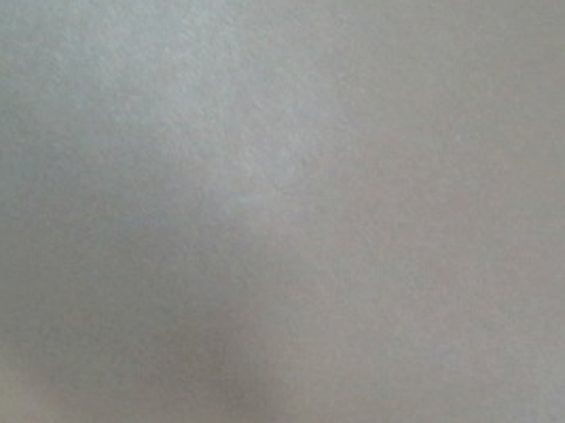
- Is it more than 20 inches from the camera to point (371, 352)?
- No
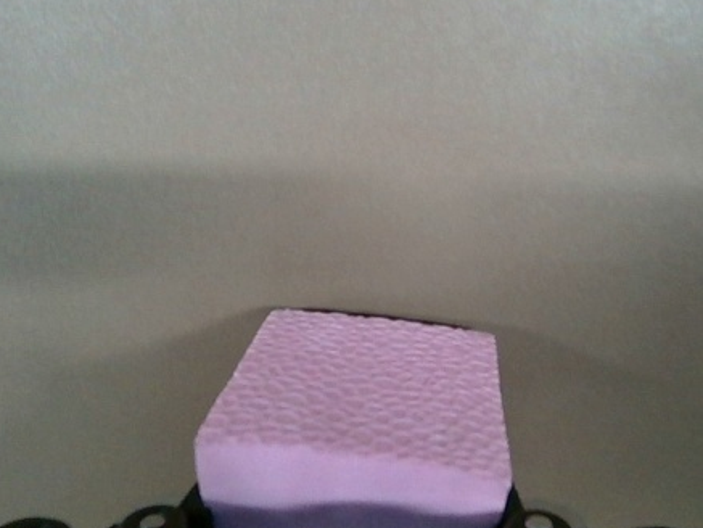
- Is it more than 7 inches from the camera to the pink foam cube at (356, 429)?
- No
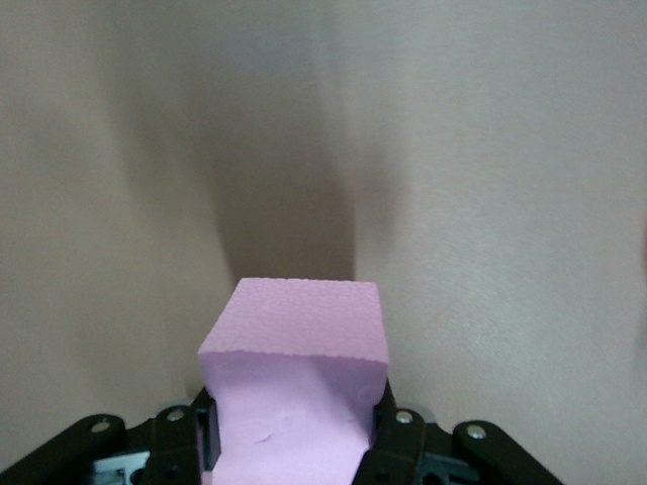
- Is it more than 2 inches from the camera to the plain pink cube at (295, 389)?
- Yes
